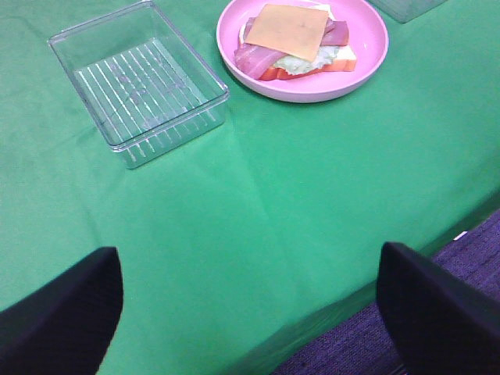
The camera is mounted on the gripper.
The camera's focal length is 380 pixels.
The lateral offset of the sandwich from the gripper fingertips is fifty-six millimetres right.
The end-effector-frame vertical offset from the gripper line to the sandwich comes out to fifty-one millimetres up.
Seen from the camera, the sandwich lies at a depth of four hundred sixty-one millimetres.
